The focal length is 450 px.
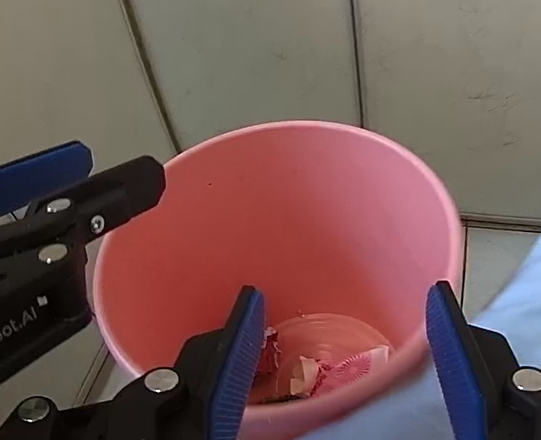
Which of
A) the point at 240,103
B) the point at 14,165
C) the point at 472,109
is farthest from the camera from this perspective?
the point at 240,103

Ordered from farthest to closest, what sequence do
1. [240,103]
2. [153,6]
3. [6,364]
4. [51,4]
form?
[240,103], [153,6], [51,4], [6,364]

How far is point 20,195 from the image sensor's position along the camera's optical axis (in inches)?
6.22

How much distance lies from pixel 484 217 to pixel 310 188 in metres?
0.525

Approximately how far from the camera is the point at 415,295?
1.081 feet

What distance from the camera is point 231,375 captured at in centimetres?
9.0

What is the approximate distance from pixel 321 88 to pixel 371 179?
1.272ft

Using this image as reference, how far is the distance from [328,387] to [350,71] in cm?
44.8

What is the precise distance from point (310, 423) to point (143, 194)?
0.395ft

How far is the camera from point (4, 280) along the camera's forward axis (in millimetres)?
81

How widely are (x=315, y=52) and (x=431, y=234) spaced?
1.436 feet

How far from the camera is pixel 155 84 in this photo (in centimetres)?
77.0

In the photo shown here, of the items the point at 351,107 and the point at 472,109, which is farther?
the point at 351,107

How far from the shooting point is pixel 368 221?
345 mm

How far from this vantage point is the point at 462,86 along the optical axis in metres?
0.575

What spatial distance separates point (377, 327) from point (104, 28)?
1.908 ft

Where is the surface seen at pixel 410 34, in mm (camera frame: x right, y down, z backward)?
(184, -249, -547)

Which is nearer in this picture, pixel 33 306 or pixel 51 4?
pixel 33 306

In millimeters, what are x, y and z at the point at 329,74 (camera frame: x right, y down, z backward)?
(84, -216, -642)

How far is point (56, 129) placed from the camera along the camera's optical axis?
0.588 m

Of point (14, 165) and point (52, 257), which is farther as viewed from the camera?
point (14, 165)

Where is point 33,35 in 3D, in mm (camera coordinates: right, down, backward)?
(-330, -234, -509)

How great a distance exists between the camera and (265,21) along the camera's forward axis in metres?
0.609
